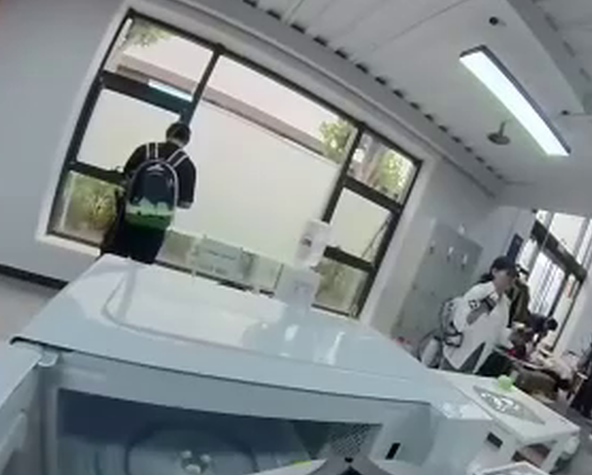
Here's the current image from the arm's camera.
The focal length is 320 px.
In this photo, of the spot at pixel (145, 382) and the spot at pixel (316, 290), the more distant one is the spot at pixel (316, 290).
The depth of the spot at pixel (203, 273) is 2.8 meters.
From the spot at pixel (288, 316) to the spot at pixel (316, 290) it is 2.6 meters.
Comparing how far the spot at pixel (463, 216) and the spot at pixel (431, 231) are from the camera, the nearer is the spot at pixel (431, 231).
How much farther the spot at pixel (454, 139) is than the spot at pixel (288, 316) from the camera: 3.2 meters.
